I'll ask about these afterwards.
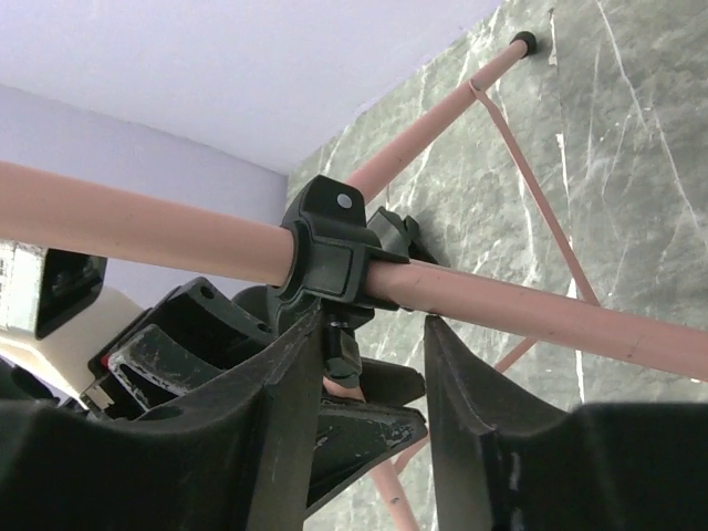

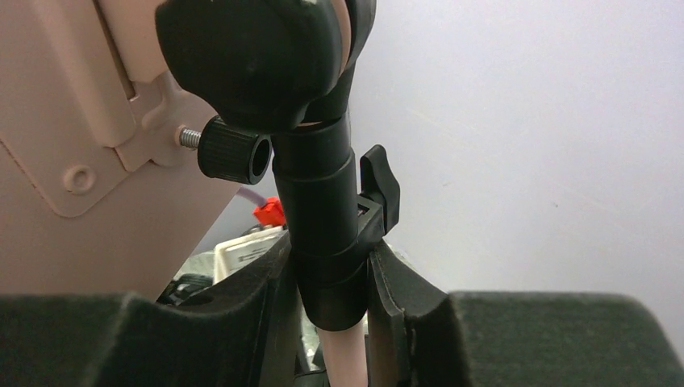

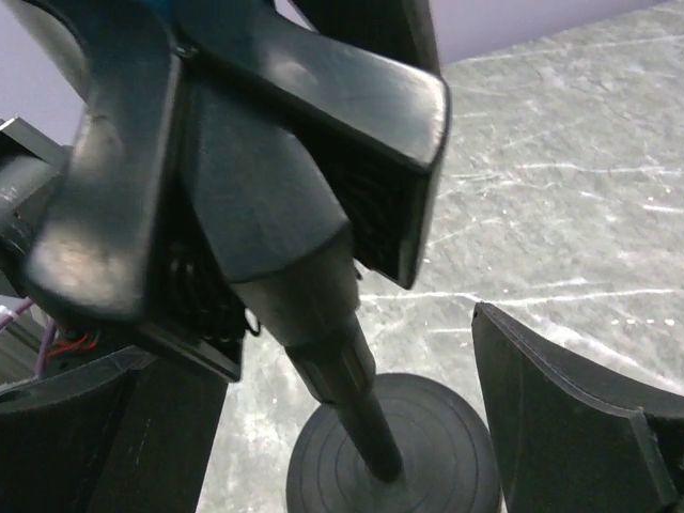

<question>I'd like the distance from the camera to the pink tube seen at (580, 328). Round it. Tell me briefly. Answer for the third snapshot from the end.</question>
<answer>Somewhere near 15 cm.</answer>
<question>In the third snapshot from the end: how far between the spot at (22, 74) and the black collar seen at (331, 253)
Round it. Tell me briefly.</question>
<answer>67 cm or so.</answer>
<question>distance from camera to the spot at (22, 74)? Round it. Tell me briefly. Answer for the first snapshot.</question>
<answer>I'd estimate 63 cm.</answer>
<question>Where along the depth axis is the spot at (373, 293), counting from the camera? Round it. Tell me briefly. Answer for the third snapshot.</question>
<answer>Roughly 33 cm.</answer>
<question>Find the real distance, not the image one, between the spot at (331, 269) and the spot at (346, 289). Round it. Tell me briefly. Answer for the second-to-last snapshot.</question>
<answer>approx 1 cm</answer>
